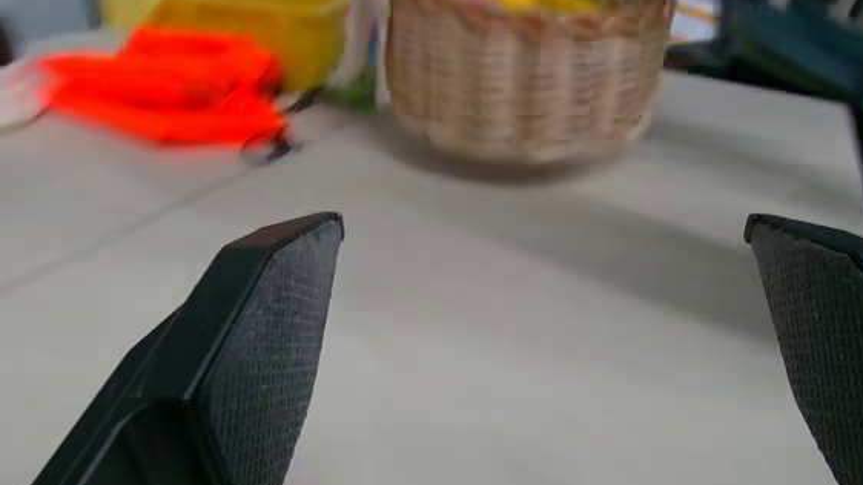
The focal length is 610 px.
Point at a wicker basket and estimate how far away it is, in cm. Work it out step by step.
Position in the image: (530, 88)
Edge pixels: (387, 44), (664, 49)
Span in the image = sqrt((664 - 387)**2 + (49 - 44)**2) = 277 px
Real span ~ 18.0 cm
Distance from the camera = focal length * real span / span in the image = 610 * 18.0 / 277 = 39.6 cm
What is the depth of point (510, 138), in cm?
37.8
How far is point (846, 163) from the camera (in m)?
0.505
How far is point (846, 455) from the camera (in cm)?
7.5
